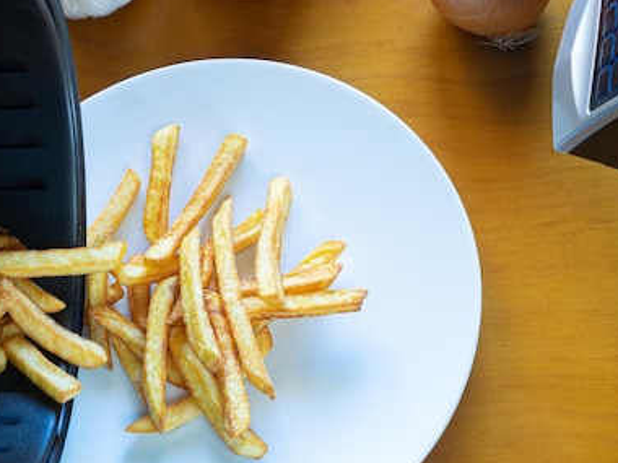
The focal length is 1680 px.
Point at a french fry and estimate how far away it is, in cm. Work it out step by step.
Pixel: (236, 301)
Edges: (221, 202), (269, 397)
Span in the image = √((269 - 221)² + (397 - 202)²) = 201 px
Physical span ≈ 9.0 cm
Depth = focal length · physical span / span in the image = 1680 · 9.0 / 201 = 75.2 cm
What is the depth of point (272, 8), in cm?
87.4
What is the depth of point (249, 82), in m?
0.829
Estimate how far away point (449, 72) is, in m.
0.863
